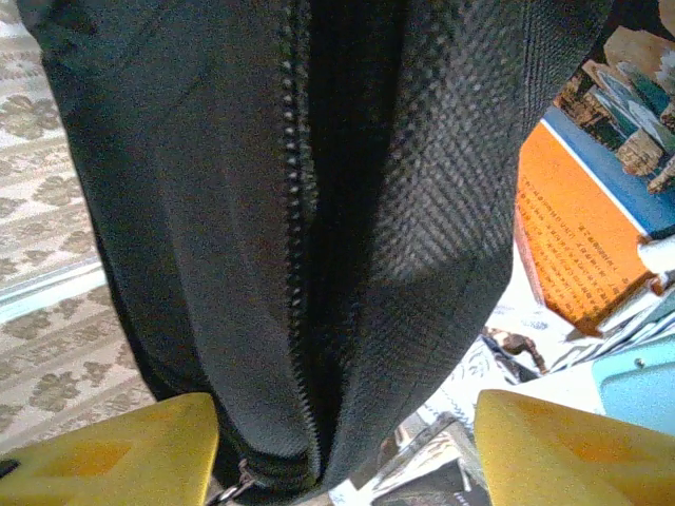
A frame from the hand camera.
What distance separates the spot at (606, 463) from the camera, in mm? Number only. 61
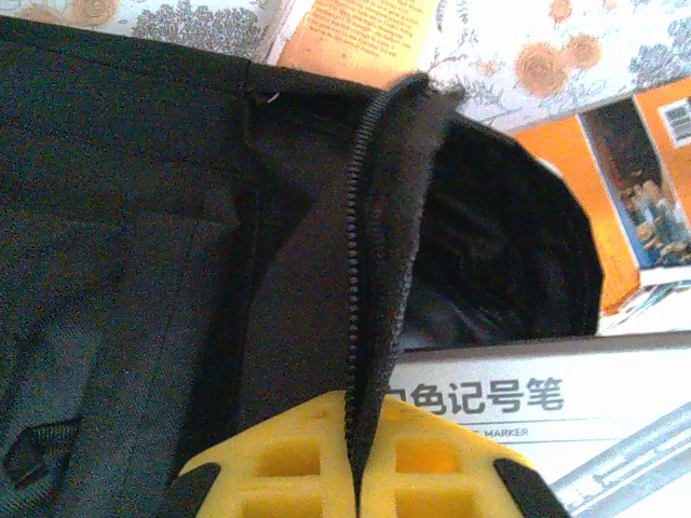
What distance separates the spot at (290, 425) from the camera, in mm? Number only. 75
